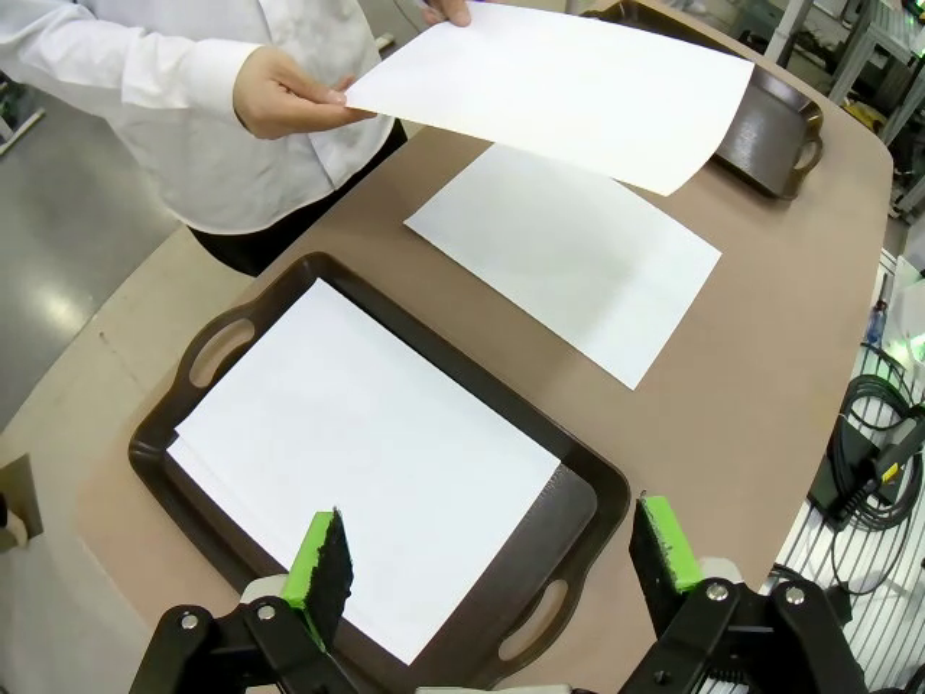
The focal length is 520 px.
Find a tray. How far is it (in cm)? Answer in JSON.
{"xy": [580, 509], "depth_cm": 44.2}
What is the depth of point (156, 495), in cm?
41.6
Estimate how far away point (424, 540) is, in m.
0.429
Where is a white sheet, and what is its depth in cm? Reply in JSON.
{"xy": [333, 415], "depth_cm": 46.4}
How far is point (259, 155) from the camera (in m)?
0.512
